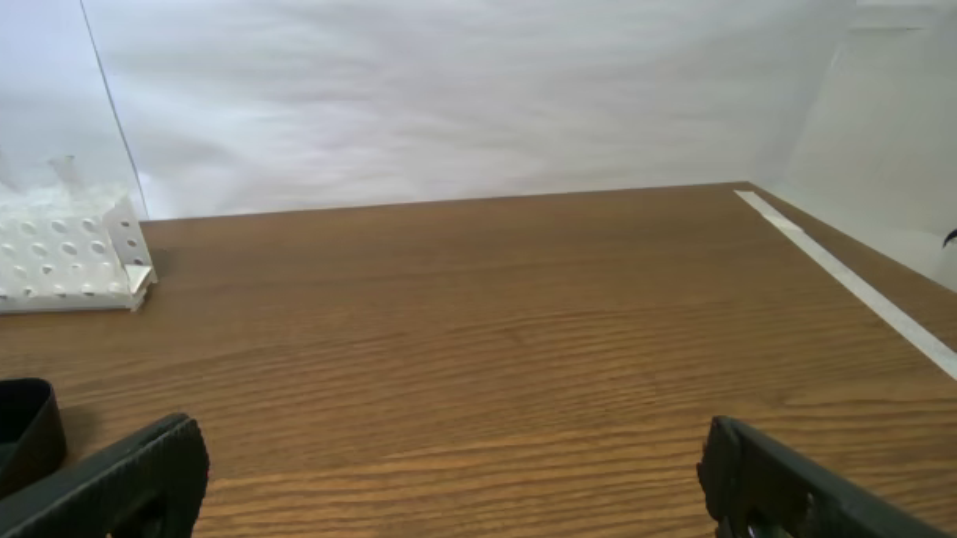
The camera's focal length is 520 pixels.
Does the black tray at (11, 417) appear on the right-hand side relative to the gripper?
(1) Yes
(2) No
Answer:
2
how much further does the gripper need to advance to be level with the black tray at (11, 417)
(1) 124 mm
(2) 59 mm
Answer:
1
